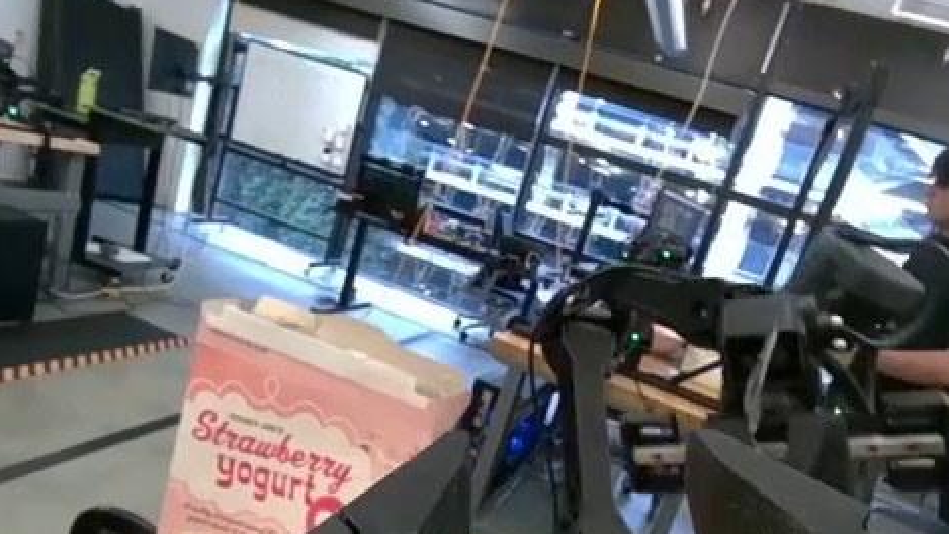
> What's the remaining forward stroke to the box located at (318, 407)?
Looks like 31.9 centimeters.
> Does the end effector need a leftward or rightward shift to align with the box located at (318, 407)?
Left for the box located at (318, 407).
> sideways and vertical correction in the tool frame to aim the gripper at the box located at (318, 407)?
It's 15.2 centimeters left and 14.1 centimeters down in the gripper's frame.
